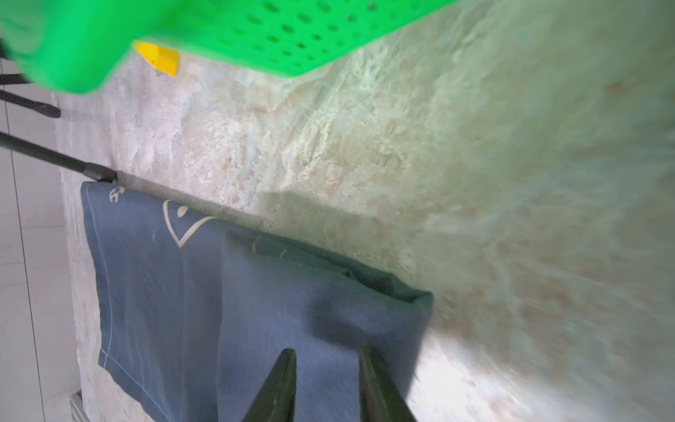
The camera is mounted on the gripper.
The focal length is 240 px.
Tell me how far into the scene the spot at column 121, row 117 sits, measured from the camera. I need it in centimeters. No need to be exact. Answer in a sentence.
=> From the viewpoint of this photo, the spot at column 121, row 117 is 27 centimetres away.
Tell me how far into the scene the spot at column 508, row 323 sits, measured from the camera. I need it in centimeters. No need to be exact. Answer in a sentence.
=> From the viewpoint of this photo, the spot at column 508, row 323 is 9 centimetres away.
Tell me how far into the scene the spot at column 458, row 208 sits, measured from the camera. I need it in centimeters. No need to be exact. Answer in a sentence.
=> From the viewpoint of this photo, the spot at column 458, row 208 is 10 centimetres away.
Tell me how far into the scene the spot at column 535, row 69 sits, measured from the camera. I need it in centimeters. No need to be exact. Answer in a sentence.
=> From the viewpoint of this photo, the spot at column 535, row 69 is 8 centimetres away.
